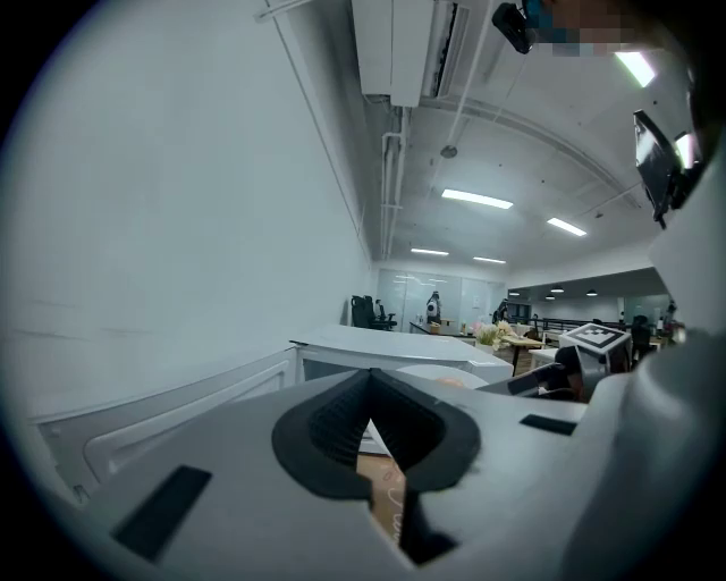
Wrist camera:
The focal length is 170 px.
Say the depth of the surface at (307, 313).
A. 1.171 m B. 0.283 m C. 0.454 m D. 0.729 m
A. 1.171 m
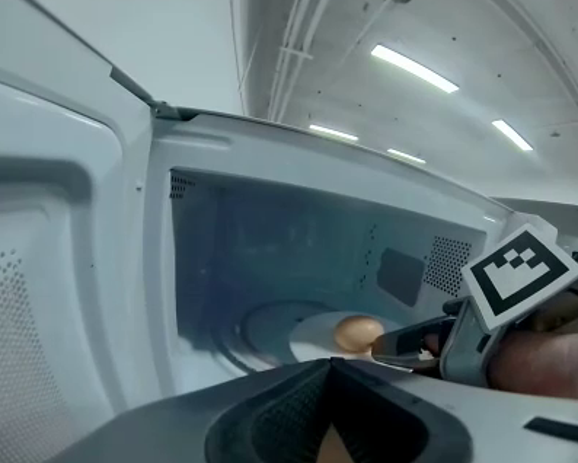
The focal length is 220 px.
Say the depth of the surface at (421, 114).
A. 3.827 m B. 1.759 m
A. 3.827 m
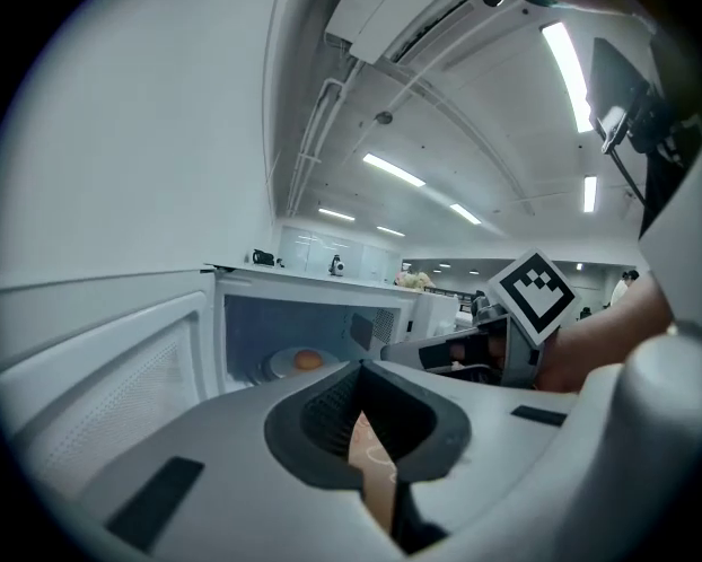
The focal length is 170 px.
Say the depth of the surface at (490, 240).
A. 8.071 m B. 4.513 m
B. 4.513 m
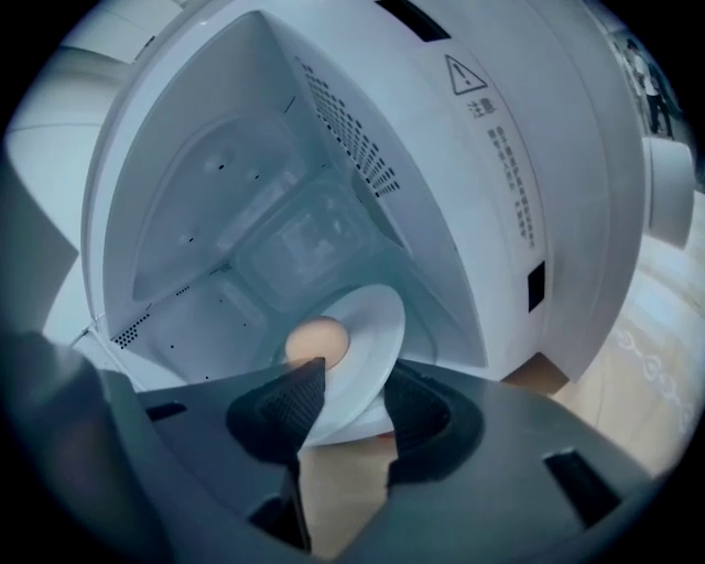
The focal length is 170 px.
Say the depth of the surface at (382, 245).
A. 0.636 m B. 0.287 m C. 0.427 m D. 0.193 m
B. 0.287 m
